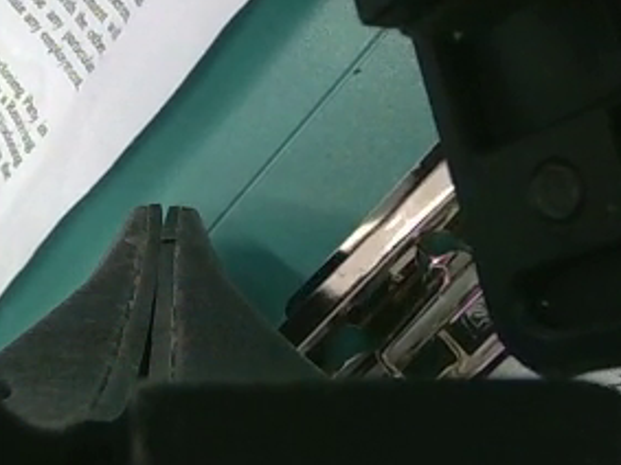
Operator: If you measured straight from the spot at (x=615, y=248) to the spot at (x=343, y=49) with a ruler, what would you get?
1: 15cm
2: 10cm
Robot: 2
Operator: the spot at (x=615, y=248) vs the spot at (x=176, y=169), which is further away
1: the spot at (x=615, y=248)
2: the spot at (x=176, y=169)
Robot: 2
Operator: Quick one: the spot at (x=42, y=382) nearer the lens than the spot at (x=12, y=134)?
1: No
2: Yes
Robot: 2
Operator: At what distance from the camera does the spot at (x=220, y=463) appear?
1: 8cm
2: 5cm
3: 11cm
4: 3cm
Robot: 4
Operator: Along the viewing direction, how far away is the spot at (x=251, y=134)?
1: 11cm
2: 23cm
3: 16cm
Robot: 3
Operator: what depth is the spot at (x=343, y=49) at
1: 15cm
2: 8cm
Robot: 1
